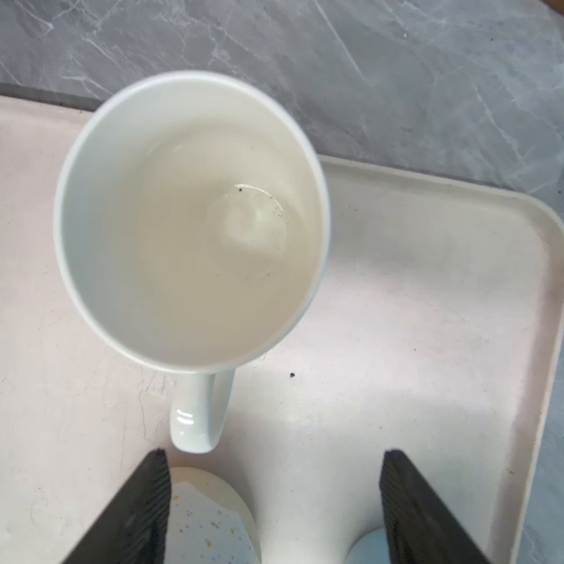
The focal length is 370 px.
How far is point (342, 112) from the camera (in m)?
0.21
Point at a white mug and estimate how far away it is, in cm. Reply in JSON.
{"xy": [174, 142], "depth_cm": 13.5}
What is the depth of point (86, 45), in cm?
21.6
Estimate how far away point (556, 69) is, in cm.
19.9
